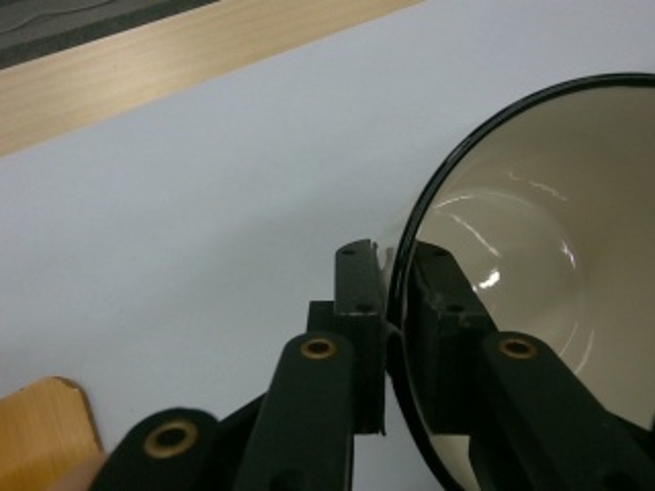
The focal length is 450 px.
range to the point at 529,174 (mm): 156
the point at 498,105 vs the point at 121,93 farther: point at 121,93
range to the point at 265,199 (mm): 216
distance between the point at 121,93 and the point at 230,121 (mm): 88
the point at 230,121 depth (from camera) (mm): 240
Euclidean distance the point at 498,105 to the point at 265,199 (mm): 140
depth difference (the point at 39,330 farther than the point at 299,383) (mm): 125
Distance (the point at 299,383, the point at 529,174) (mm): 129
